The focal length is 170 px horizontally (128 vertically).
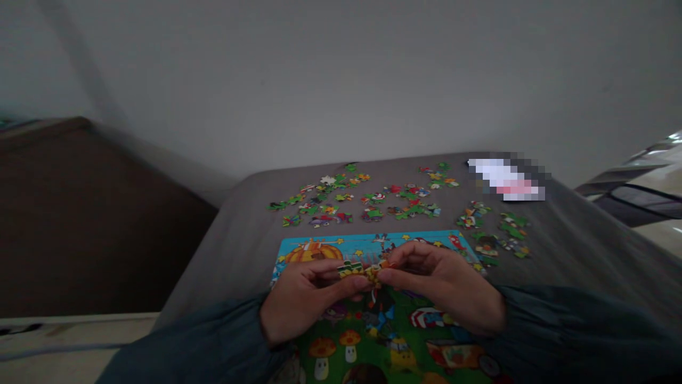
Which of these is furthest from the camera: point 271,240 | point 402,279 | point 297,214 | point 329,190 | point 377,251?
point 329,190

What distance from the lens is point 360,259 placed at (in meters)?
0.26

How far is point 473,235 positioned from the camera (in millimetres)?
277

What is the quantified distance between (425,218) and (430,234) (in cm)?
3.9

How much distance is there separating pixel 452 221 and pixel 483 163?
0.21m

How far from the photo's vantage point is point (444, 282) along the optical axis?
16.2cm

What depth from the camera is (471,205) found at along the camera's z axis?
321 mm

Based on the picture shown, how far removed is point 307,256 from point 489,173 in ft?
1.40

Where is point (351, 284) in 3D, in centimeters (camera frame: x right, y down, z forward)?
(0.5, 12.4, 17.5)

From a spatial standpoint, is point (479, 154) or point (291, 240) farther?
point (479, 154)

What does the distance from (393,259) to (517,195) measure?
0.32 metres

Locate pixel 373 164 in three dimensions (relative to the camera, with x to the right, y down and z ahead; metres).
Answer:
(0.070, -0.095, 0.435)

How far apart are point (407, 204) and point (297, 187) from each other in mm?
241

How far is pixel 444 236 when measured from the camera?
280 millimetres

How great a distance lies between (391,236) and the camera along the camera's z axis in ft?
0.94

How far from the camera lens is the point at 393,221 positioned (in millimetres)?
309

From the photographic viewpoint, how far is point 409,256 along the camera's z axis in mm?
206

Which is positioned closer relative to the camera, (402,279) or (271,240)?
(402,279)

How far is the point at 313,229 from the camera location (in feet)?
1.01

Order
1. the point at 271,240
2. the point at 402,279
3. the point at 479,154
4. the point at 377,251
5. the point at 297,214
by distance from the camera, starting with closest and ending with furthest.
the point at 402,279, the point at 377,251, the point at 271,240, the point at 297,214, the point at 479,154

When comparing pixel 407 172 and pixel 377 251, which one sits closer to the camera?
pixel 377 251

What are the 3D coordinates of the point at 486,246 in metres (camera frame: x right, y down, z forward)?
(0.215, 0.111, 0.262)

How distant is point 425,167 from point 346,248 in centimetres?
30.8
